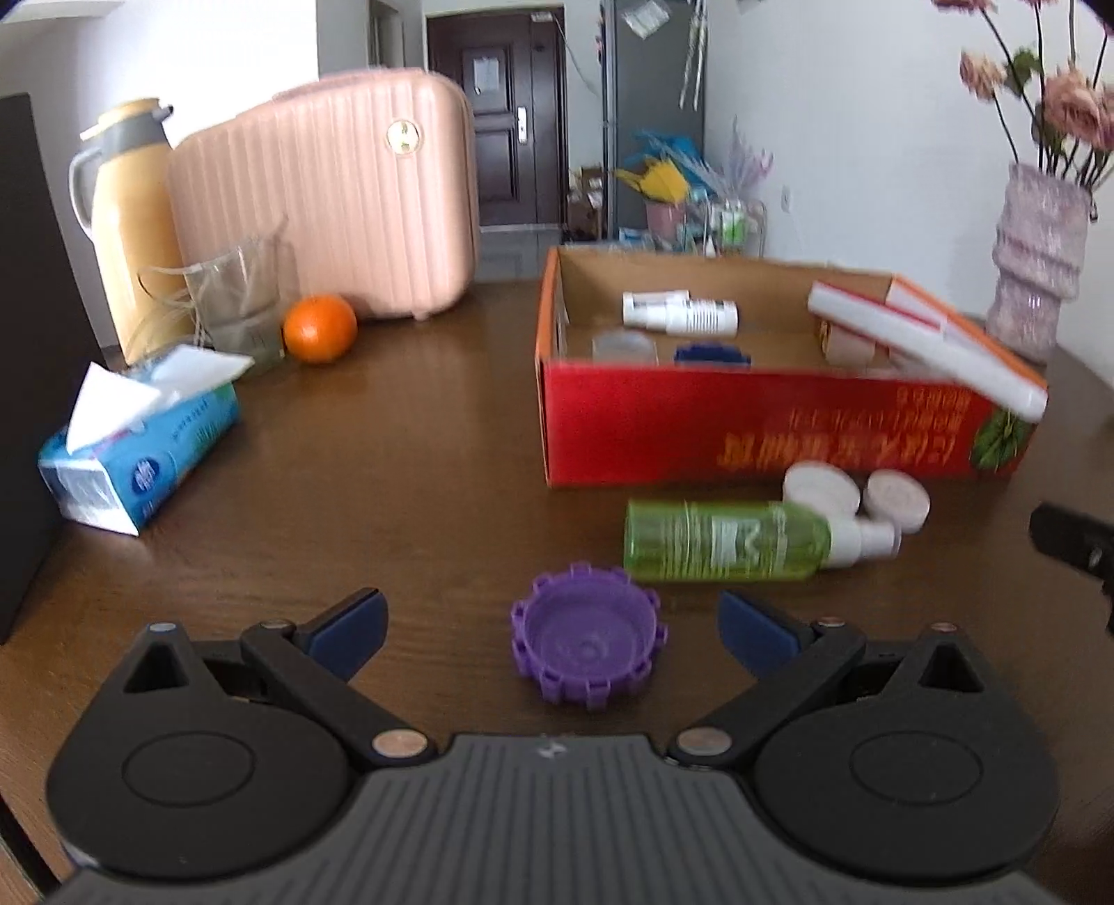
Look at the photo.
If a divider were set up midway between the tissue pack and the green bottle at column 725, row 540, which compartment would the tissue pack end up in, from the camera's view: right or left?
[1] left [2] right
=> [1] left
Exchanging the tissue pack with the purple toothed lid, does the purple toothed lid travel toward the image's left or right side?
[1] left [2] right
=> [1] left
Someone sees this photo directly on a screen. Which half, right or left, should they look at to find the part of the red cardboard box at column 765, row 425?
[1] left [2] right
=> [2] right
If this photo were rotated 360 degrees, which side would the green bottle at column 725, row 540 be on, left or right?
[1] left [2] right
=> [2] right
